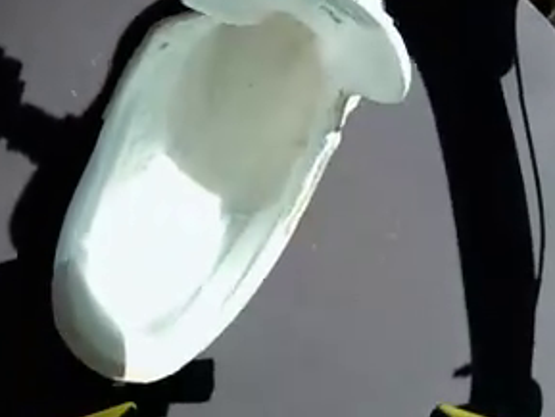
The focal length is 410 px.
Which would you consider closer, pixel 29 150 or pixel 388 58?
pixel 388 58

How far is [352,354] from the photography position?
0.262 meters

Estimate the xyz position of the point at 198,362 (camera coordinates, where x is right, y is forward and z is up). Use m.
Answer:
(-0.049, 0.231, -0.092)

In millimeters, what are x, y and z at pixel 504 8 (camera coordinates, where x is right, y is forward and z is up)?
(247, 364, 232)

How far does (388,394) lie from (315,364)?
6.7 centimetres

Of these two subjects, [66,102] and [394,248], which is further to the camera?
[394,248]

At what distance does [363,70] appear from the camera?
12.2cm

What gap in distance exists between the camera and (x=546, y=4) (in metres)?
1.486

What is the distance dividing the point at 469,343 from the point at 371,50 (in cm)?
27.4

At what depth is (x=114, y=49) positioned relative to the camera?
0.774ft

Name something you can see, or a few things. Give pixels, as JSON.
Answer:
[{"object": "shoe", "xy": [219, 171]}]

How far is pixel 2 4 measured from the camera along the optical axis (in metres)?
0.213

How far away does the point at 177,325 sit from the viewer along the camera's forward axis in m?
0.143

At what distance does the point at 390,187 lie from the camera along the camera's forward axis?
11.26 inches

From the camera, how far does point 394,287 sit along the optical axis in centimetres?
27.8

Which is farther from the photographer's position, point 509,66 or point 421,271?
point 509,66

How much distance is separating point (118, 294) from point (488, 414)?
0.333 metres

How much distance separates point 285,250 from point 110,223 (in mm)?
135
